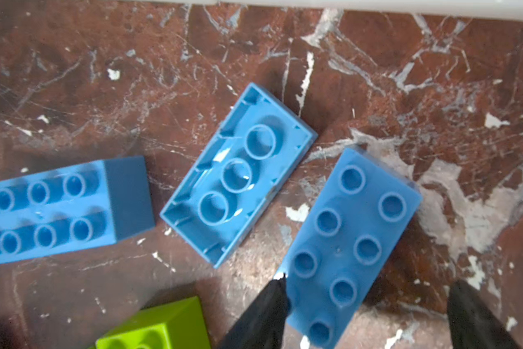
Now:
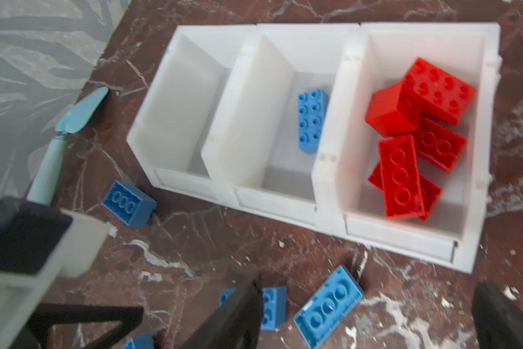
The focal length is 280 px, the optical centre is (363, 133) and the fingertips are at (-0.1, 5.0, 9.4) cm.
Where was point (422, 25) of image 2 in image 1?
out of view
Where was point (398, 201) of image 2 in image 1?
out of view
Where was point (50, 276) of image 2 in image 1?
out of view
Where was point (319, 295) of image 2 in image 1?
[215, 157]
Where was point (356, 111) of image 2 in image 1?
out of view
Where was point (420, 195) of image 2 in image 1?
out of view
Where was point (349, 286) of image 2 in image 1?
[283, 126]
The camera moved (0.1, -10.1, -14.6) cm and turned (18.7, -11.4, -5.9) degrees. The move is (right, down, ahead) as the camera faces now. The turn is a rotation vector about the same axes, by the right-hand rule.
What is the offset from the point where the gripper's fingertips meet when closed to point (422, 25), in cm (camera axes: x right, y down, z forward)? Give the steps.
Same point in image 1: out of view, so can't triangulate
Depth by eye: about 24.1 cm
Right of the camera: about 5.1 cm
Down from the camera: about -8.7 cm
From the fingertips = (right, down, depth) - fingertips = (5.1, -8.7, 24.1) - (-0.1, 5.0, 9.4) = (5.2, -13.7, 14.7) cm
If I closed now, would that point be between the fingertips? no
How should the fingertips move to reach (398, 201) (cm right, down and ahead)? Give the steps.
Same point in image 1: out of view, so can't triangulate
Depth by eye: about 23.0 cm
Right of the camera: about 2.9 cm
Down from the camera: about 5.2 cm
From the fingertips = (right, down, depth) - fingertips = (2.9, 5.2, 23.0) - (-0.1, 5.0, 9.4) = (3.0, 0.2, 13.6) cm
If I closed now, would that point be between the fingertips? no
